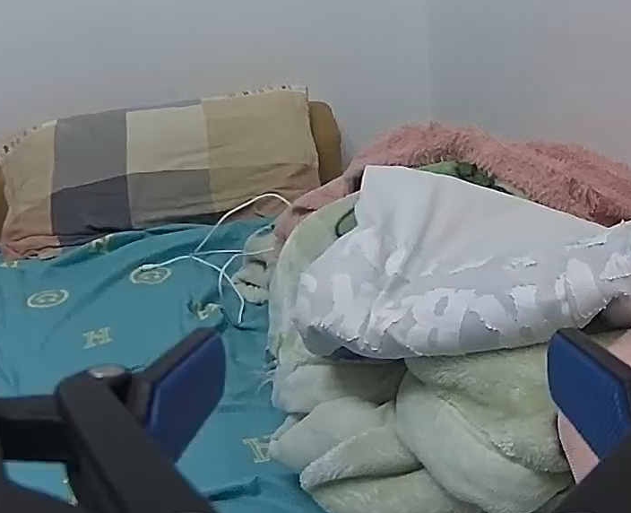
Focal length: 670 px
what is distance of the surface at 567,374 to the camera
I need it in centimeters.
11.8 cm or so.
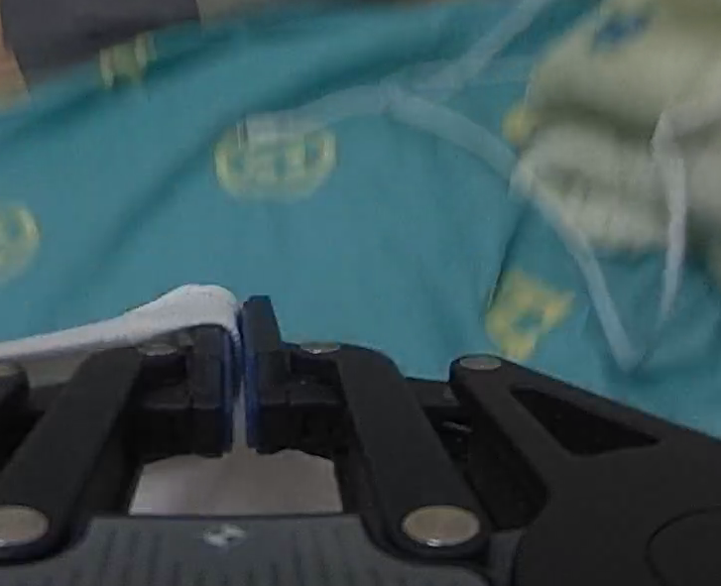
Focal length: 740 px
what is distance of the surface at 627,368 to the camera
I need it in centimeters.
31.7 cm or so.
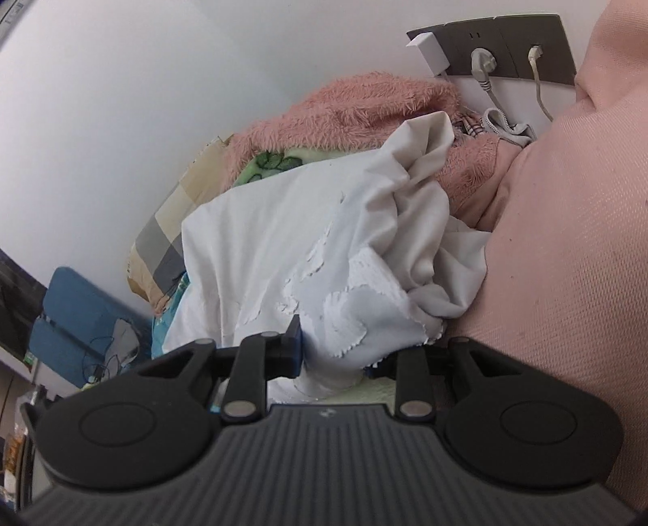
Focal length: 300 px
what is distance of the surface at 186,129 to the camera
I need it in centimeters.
107.8 cm or so.
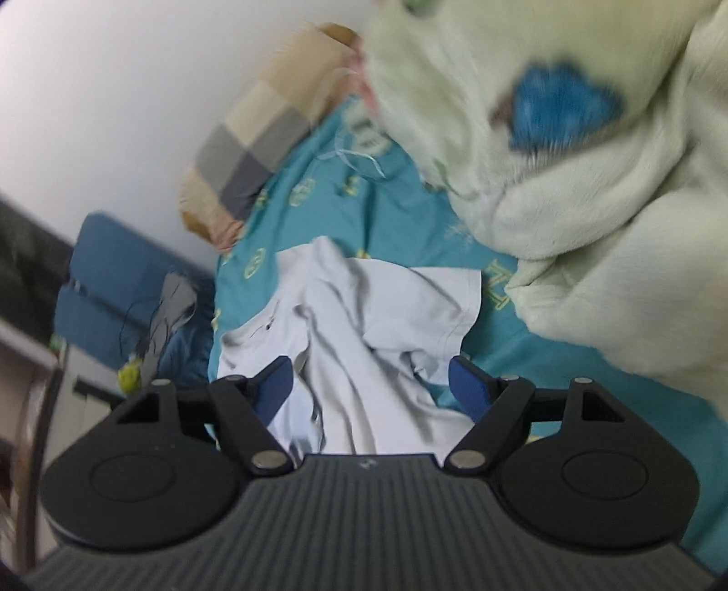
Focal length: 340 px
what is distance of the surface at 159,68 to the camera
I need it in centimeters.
80.0 cm or so.
